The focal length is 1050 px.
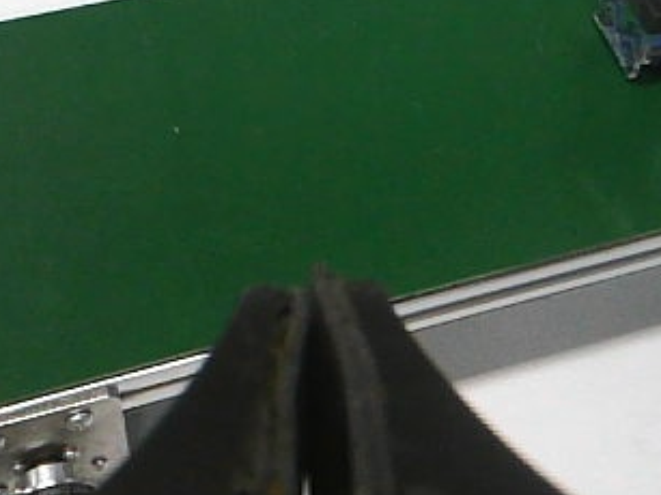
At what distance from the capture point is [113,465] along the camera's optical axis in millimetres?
327

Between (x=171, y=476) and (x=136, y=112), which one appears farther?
(x=136, y=112)

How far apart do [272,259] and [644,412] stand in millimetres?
146

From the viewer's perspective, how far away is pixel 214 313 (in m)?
0.318

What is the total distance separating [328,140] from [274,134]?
0.018 meters

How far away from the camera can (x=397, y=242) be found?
0.332 m

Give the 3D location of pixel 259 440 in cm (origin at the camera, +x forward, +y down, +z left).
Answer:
(8.5, 1.5, 0.6)

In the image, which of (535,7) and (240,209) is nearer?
(240,209)

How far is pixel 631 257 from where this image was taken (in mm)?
341

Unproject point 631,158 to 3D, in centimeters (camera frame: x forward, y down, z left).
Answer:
(35.1, -3.0, -9.9)

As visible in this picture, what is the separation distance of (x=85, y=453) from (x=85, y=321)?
0.126ft

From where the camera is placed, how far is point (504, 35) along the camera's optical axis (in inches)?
14.89

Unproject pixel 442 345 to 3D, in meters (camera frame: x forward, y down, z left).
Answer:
(0.351, 0.031, -0.036)

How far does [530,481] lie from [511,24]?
0.321m

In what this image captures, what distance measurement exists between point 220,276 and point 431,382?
0.232 meters

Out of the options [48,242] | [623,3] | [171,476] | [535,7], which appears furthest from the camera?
[535,7]

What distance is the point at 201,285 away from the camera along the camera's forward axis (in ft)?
1.055

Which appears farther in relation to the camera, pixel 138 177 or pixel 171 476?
pixel 138 177

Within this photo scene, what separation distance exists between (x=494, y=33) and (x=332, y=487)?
0.295 m

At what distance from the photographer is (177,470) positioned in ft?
0.263

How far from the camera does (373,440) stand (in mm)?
86

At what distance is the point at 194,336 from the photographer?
313mm

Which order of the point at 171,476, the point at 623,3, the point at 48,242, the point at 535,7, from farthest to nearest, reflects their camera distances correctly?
1. the point at 535,7
2. the point at 623,3
3. the point at 48,242
4. the point at 171,476
